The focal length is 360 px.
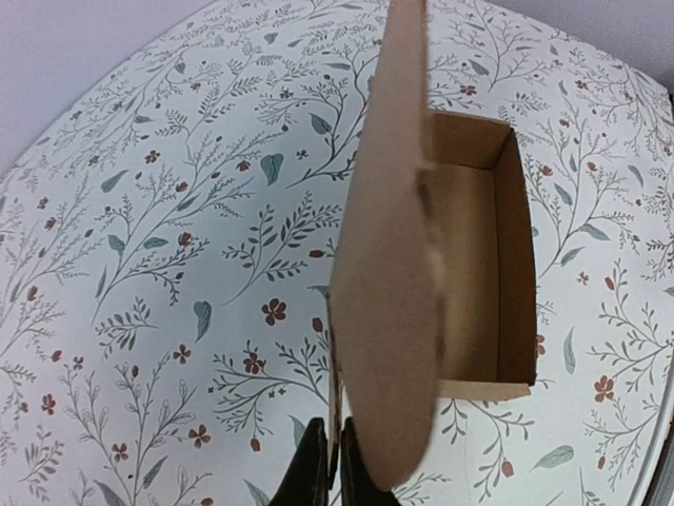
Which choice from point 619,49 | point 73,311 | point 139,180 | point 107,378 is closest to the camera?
point 107,378

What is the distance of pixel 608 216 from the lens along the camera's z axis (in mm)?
240

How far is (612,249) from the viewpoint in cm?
22.6

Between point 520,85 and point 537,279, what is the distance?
0.227 m

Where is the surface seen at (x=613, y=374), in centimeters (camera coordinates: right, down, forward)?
(19.0, 8.6, 18.2)

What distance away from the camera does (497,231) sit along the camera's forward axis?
23.5cm

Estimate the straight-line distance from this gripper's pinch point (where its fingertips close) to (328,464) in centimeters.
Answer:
2.1

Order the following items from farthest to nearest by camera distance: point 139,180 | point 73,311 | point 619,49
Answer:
point 619,49
point 139,180
point 73,311

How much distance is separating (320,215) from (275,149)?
3.17 inches

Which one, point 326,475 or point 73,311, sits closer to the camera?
point 326,475

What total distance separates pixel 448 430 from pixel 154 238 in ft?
0.814

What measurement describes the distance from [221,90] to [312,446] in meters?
0.360

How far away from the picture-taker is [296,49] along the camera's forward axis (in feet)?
1.223

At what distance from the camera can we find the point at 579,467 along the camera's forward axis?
0.517ft

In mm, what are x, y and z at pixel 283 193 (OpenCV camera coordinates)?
(-38, -41, 269)

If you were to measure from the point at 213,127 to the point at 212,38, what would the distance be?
199 millimetres

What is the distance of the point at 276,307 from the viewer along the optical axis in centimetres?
22.6

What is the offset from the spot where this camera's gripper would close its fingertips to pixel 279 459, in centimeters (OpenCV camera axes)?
(-3.1, 6.9, 8.8)

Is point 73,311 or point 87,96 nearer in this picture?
point 73,311

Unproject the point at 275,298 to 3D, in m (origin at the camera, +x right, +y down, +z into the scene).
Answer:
(-0.038, 0.033, 0.229)

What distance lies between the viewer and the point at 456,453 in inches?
6.85

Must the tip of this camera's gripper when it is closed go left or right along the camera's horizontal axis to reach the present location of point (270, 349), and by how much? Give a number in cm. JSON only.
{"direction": "left", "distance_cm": 4.0}

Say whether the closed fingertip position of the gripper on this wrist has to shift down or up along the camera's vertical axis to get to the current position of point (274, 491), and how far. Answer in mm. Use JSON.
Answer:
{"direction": "down", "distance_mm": 87}

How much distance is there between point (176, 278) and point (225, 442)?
0.119 metres

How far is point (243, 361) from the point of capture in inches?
8.27

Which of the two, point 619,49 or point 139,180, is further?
point 619,49

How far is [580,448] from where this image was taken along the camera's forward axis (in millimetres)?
163
